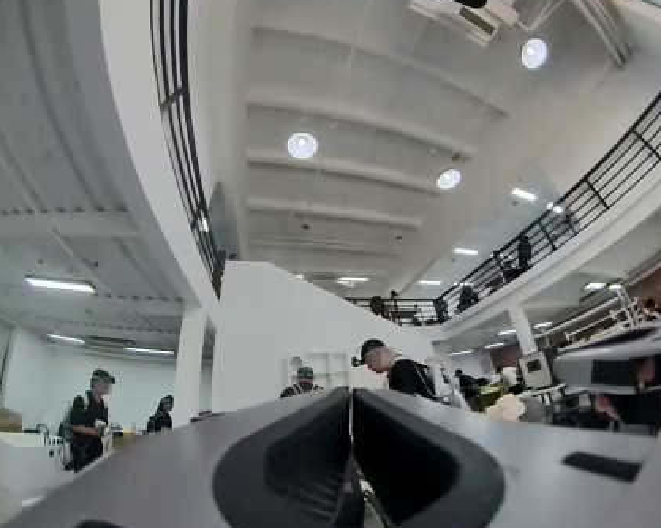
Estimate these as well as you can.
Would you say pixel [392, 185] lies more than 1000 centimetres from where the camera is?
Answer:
No.
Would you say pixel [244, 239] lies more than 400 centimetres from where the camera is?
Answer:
Yes.
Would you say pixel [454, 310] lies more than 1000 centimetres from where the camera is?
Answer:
No.
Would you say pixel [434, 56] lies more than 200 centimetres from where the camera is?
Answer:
Yes.
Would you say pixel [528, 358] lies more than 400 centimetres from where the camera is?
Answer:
No.
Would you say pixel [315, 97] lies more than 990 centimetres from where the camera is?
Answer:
No.
